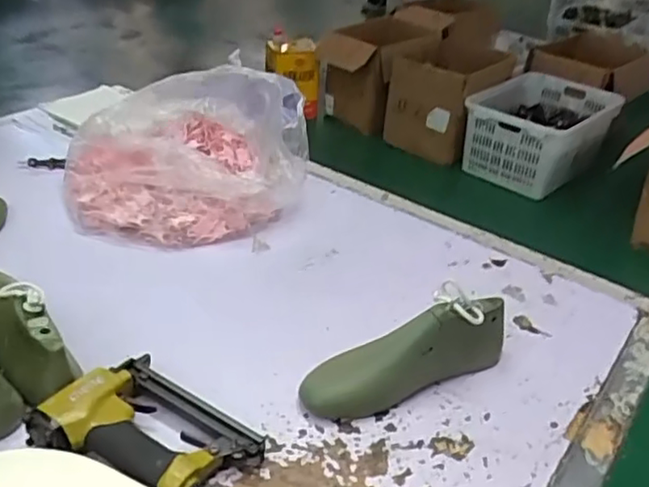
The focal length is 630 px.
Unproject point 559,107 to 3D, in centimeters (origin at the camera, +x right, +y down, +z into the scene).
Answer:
(99.3, -57.7, 272.1)

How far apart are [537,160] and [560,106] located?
0.380 metres

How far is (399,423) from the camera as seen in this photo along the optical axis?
0.670 m

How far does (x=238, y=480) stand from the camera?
59.7cm

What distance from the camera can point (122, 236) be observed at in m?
0.918

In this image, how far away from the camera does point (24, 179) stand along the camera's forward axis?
3.551 ft

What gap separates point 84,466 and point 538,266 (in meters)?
0.657

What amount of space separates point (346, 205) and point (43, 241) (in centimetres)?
48.2

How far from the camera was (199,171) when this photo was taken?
91.0 centimetres

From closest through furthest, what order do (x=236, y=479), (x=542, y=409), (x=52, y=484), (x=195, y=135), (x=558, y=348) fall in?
(x=52, y=484)
(x=236, y=479)
(x=542, y=409)
(x=558, y=348)
(x=195, y=135)

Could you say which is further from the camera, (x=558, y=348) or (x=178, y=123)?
(x=178, y=123)

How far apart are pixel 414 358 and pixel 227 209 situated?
0.387 m

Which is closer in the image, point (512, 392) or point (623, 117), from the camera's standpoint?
point (512, 392)

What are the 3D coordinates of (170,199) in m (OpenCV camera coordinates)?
(-0.228, -0.065, 0.927)

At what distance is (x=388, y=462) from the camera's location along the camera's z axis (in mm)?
626

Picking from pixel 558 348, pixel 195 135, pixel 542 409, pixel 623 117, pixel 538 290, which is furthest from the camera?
pixel 623 117

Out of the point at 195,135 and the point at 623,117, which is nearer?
the point at 195,135

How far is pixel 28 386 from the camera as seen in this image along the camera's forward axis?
0.645 m

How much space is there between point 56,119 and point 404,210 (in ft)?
2.352

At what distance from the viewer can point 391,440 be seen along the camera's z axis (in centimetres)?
65.0

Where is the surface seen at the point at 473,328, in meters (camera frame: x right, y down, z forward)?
(0.164, 0.094, 0.708)

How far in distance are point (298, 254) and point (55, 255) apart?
0.364 metres

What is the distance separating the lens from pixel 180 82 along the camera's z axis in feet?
3.592
